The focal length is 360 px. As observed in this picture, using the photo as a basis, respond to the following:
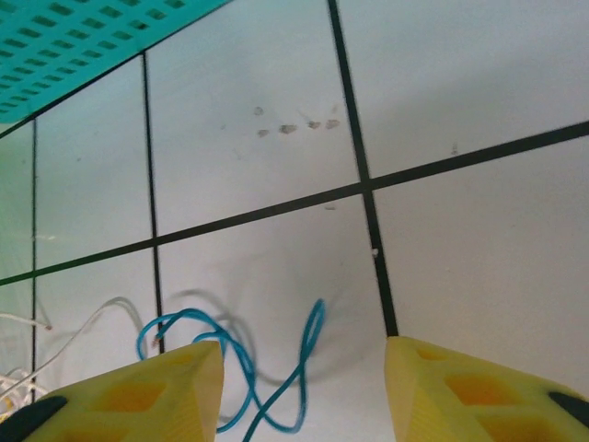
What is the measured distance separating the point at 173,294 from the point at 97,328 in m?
0.054

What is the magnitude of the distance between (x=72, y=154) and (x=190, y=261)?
0.361 feet

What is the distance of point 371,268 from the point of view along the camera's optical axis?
117 mm

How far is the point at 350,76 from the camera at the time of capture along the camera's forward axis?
5.05 inches

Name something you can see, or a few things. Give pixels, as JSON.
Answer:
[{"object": "blue cable", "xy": [248, 368]}]

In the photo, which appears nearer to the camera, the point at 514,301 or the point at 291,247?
the point at 514,301

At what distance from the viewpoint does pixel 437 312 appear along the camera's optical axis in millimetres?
107

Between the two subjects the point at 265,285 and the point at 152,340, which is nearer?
the point at 265,285

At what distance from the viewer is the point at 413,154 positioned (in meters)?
0.115

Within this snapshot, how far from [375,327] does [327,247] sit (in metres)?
0.031

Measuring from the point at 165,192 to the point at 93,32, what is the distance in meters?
0.074

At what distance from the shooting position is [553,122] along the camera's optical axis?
98 millimetres

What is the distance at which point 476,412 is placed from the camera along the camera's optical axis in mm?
59

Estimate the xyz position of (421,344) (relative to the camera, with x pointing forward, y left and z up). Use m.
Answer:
(0.085, -0.030, -0.028)

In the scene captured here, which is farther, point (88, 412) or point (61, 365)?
point (61, 365)

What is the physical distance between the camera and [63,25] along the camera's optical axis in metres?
0.145

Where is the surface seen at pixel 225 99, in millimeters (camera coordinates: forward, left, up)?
(154, 29, 53)

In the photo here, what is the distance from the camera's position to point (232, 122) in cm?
15.1
